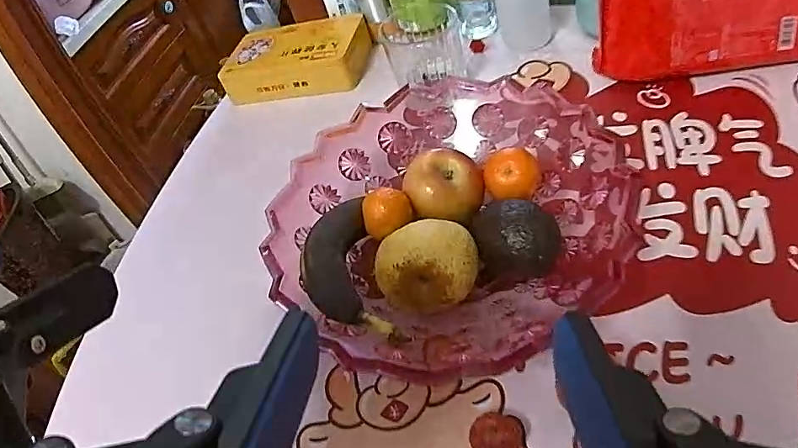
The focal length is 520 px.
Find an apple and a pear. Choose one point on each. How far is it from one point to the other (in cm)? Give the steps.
Apple: pixel (444, 185), depth ≈ 39.1 cm
Pear: pixel (426, 265), depth ≈ 33.6 cm
Difference in the image plane ≈ 5.4 cm
Depth difference = 39.1 - 33.6 = 5.5 cm
Distance = √(difference in the image plane² + depth difference²) = √(5.4² + 5.5²) = 7.7 cm
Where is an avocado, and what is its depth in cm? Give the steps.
Location: (516, 239)
Edges: (507, 199), (528, 280)
Size in the image = √((528 - 507)² + (280 - 199)²) = 84 px
Actual size ≈ 5.8 cm
Distance = focal length × actual size / size in the image = 520 × 5.8 / 84 = 35.9 cm
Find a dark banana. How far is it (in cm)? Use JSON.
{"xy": [329, 256], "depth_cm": 35.5}
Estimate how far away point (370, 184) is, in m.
0.446
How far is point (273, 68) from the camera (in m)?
0.591
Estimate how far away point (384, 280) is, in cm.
34.7
